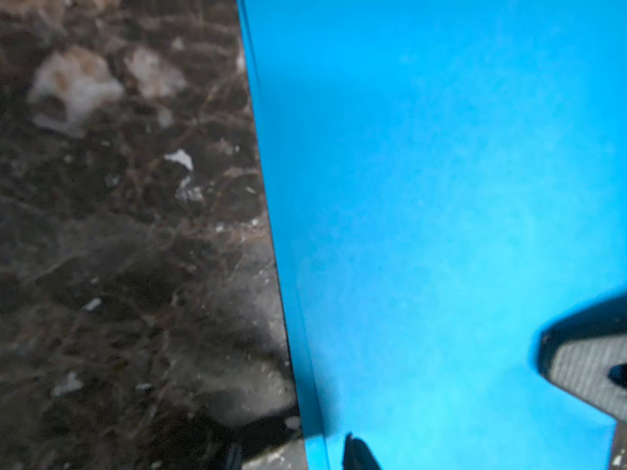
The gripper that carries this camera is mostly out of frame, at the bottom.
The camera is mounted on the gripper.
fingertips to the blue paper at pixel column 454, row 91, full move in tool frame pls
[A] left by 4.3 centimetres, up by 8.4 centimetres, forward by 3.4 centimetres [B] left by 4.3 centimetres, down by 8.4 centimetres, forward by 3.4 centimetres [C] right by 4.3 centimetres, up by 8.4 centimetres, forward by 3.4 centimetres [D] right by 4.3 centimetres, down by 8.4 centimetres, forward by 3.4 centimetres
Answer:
C
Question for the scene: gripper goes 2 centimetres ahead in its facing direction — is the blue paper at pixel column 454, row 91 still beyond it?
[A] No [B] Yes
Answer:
B
